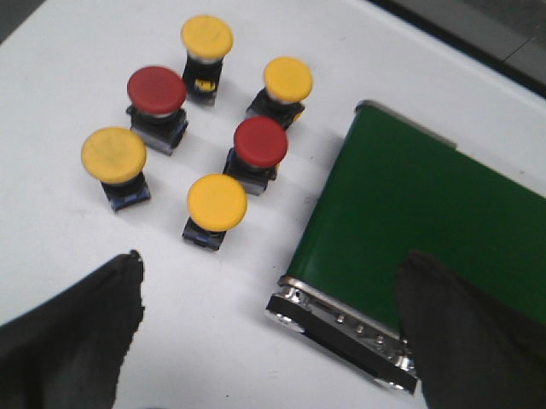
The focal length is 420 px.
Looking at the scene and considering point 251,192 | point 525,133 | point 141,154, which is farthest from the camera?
point 525,133

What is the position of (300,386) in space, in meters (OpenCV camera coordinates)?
(0.020, 0.148, 0.311)

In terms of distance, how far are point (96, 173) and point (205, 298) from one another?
0.124 meters

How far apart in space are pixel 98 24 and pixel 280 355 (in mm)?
319

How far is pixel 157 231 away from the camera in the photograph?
0.322 metres

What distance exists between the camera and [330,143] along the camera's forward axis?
38.2 cm

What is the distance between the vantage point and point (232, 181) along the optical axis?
27.1cm

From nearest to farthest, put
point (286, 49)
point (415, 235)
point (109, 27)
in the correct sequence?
1. point (415, 235)
2. point (109, 27)
3. point (286, 49)

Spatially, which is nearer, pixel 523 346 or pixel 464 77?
pixel 523 346

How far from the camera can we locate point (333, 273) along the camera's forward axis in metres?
0.271

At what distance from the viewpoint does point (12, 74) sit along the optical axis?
338mm

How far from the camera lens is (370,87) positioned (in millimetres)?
414

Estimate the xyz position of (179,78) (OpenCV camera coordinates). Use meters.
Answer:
(-0.065, -0.073, 0.288)

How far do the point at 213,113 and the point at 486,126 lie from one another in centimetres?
27.8

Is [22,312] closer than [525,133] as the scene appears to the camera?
Yes

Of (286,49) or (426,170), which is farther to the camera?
(286,49)

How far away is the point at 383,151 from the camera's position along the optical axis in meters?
0.311

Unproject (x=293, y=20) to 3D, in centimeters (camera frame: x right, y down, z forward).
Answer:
(1.9, -16.5, 42.1)

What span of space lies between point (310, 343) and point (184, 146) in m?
0.188

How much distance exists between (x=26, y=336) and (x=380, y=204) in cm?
25.3

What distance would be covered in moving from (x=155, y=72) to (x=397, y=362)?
255 millimetres

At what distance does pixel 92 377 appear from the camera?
93mm

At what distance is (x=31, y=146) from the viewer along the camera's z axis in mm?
322
